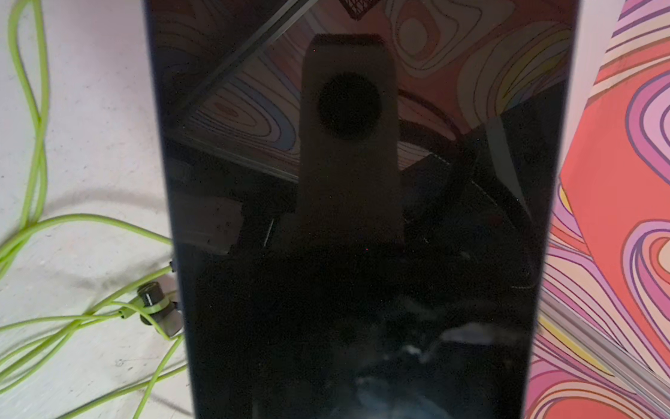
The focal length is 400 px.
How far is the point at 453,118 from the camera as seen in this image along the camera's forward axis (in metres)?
0.068

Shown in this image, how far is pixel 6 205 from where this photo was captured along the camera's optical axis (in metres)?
0.136

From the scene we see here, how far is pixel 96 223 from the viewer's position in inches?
6.27

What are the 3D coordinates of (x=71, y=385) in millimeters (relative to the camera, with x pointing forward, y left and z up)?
(191, 124, -78)

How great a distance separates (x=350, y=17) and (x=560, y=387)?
2.740ft

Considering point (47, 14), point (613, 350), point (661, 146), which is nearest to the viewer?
point (47, 14)

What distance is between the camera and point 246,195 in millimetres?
71

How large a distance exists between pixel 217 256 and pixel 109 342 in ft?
0.510

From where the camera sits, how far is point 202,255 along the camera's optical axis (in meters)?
0.073

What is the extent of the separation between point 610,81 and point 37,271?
57.3 cm

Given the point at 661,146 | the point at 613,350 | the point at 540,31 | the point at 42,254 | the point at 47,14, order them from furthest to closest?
the point at 613,350
the point at 661,146
the point at 42,254
the point at 47,14
the point at 540,31

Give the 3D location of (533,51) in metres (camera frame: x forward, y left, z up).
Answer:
(0.066, -0.032, 0.024)

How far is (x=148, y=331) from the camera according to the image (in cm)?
20.5

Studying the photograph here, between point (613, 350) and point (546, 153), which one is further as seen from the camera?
point (613, 350)

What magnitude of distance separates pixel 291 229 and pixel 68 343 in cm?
16.1

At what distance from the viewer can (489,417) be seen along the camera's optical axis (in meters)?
0.077

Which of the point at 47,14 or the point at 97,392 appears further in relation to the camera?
the point at 97,392

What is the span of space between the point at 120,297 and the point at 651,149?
0.583 metres

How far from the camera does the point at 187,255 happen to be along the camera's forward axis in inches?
2.91

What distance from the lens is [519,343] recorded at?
0.245 feet

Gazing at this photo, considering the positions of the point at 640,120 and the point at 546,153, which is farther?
the point at 640,120

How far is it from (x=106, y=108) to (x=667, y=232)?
2.157 ft

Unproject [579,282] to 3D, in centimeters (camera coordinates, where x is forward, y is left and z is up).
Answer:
(70.3, -44.4, -12.3)
